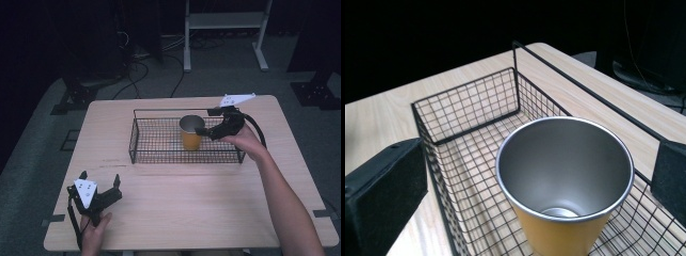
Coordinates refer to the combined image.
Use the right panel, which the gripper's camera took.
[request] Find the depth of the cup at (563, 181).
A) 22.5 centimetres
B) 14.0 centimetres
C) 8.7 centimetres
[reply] A) 22.5 centimetres
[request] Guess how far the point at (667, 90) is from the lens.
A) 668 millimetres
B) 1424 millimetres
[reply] B) 1424 millimetres
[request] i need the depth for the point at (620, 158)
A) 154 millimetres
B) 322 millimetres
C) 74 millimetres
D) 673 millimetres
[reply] A) 154 millimetres
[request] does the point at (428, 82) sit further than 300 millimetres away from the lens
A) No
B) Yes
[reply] B) Yes
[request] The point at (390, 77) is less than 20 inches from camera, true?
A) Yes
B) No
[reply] B) No
